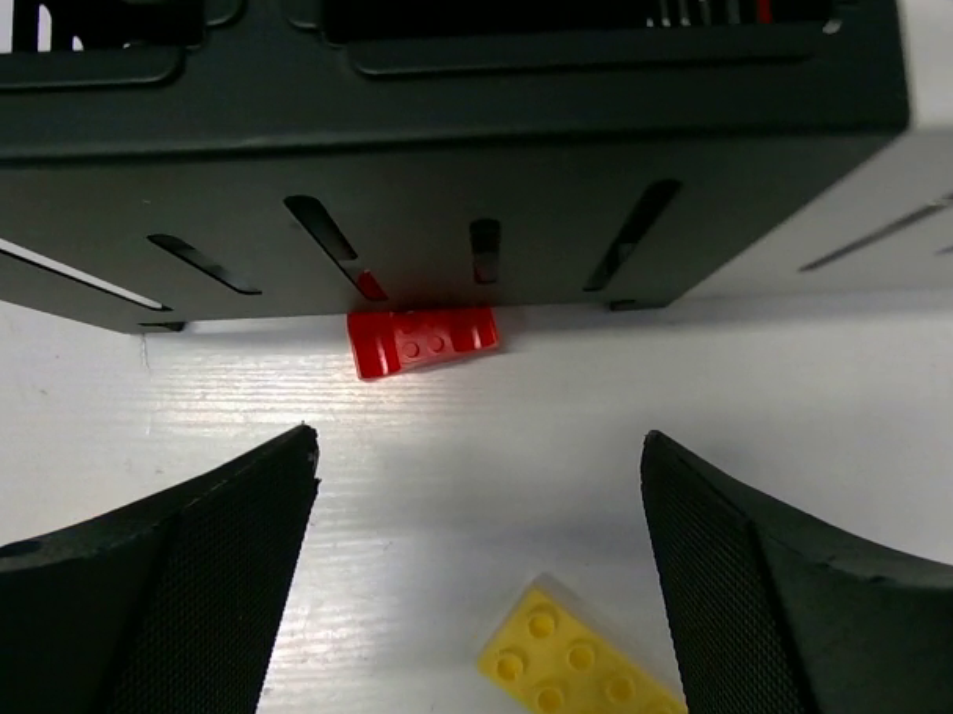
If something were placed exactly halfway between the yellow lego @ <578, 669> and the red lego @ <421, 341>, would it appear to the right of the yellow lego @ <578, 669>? no
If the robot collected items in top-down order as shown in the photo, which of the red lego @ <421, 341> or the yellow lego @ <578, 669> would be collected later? the yellow lego
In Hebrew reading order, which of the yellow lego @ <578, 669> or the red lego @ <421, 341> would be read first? the yellow lego
